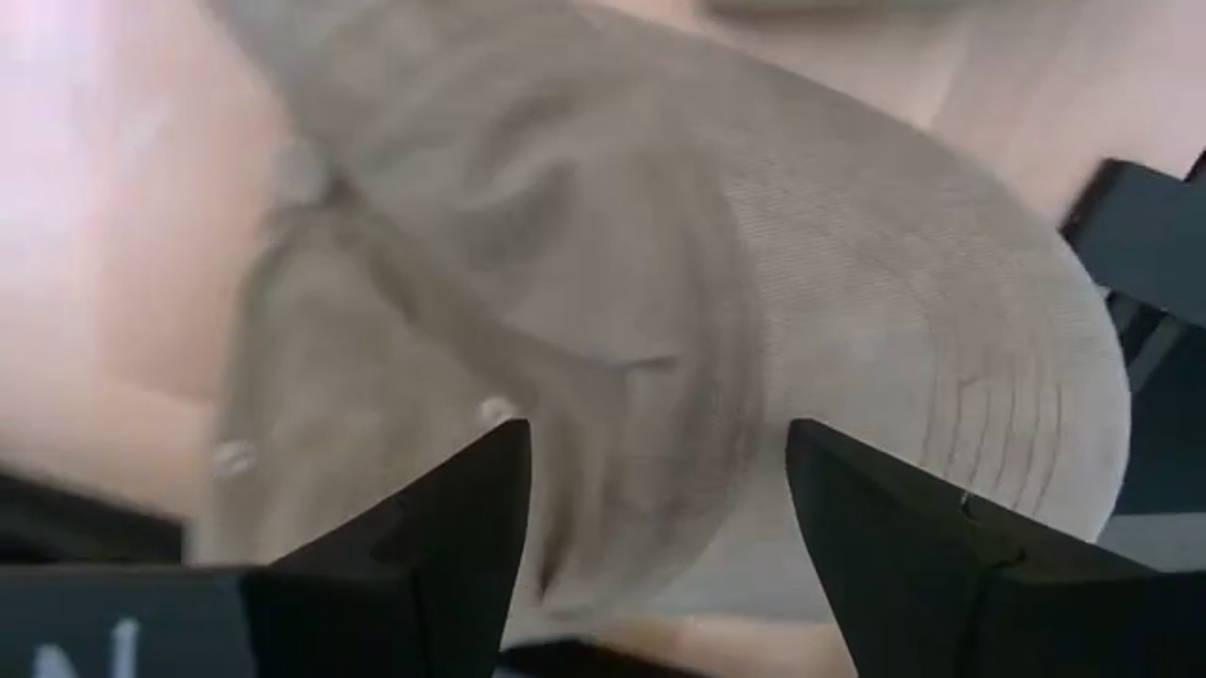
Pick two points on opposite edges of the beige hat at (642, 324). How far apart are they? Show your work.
Real size ≈ 20.4 cm
Edge pixels: (244, 308), (1114, 344)
Apparent size = √((1114 − 244)² + (344 − 308)²) = 871 px
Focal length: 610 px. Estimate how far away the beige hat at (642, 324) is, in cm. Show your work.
Depth = focal length × real size ÷ apparent size = 610 × 20.4 ÷ 871 = 14.3 cm
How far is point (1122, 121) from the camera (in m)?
0.146
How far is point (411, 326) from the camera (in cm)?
15.3
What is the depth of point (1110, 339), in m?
0.129
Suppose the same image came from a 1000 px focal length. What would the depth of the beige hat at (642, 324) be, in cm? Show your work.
Depth = focal length × real size ÷ apparent size = 1000 × 20.4 ÷ 871 = 23.4 cm
